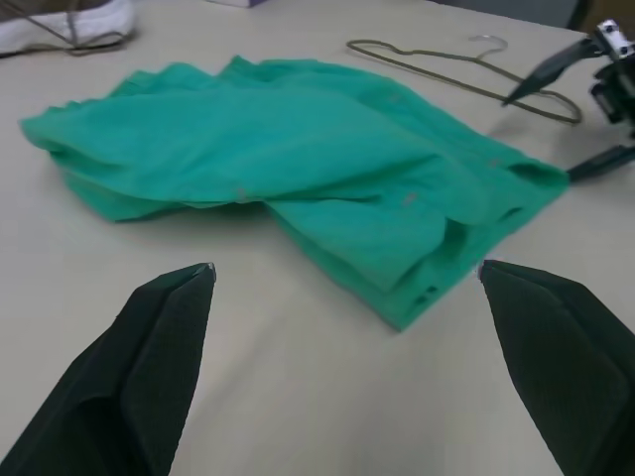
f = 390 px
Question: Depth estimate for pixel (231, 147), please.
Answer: 24.2 centimeters.

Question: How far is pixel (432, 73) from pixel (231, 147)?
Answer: 31.3 centimeters.

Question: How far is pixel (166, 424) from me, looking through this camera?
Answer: 7.0 centimeters.

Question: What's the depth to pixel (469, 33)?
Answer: 55.9 centimeters.

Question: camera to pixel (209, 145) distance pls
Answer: 24.0 centimeters.

